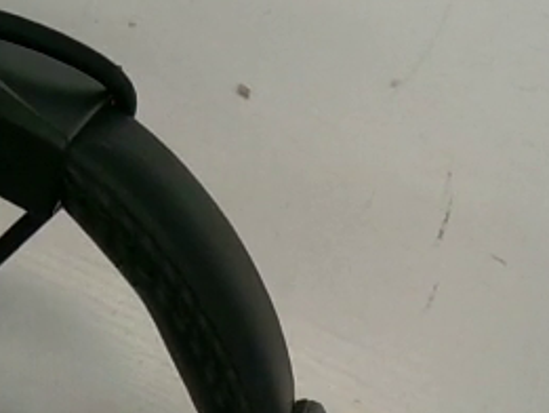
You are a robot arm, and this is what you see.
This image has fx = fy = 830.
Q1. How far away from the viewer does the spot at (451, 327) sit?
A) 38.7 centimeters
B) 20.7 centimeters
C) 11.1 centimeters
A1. A) 38.7 centimeters

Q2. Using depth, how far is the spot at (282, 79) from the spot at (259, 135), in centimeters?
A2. 2.9 centimeters

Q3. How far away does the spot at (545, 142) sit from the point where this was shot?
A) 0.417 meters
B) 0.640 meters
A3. A) 0.417 meters

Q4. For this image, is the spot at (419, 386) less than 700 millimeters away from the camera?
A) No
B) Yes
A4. B) Yes

